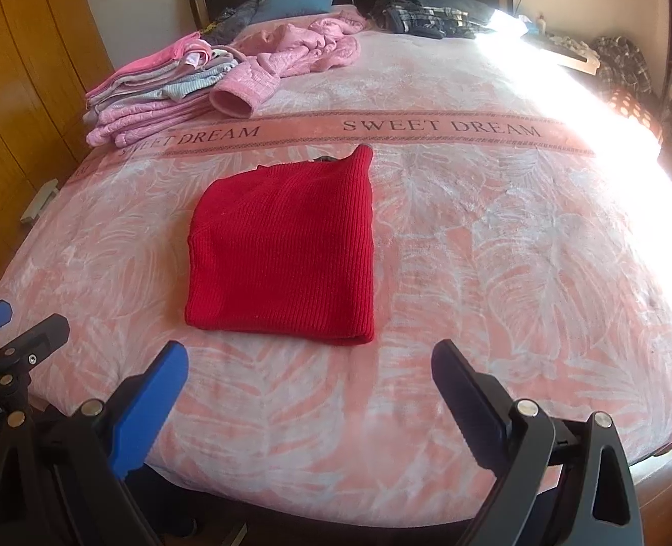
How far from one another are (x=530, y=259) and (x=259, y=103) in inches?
24.73

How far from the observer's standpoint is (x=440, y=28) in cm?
99.6

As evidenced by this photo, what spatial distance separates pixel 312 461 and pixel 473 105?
0.757m

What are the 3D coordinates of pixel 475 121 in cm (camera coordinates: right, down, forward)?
(30.6, -31.7, 55.9)

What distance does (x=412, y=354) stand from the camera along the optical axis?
31.0cm

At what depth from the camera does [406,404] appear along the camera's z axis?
279 millimetres

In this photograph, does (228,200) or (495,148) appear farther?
(495,148)

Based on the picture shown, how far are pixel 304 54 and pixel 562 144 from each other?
2.546 ft

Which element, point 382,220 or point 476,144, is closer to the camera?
point 382,220

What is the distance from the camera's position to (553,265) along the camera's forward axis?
1.150 feet

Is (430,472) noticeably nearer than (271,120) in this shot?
Yes

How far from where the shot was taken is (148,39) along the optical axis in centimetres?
140.9

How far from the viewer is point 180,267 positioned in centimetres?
40.3

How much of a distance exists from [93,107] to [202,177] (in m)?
0.530

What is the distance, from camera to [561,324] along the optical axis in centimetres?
30.4

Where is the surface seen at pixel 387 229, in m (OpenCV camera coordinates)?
(0.069, -0.057, 0.406)

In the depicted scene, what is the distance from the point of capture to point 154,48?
1475 mm

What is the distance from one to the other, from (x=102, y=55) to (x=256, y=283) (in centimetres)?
253.9

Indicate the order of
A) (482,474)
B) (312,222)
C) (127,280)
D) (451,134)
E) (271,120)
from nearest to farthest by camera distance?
1. (482,474)
2. (312,222)
3. (127,280)
4. (451,134)
5. (271,120)

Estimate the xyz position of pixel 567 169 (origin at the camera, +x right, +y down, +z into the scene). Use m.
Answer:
(0.460, -0.194, 0.459)

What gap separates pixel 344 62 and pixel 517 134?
0.538 meters

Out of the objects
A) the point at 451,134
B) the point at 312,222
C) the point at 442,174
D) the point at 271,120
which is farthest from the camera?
the point at 271,120

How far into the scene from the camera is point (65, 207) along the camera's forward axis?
565mm
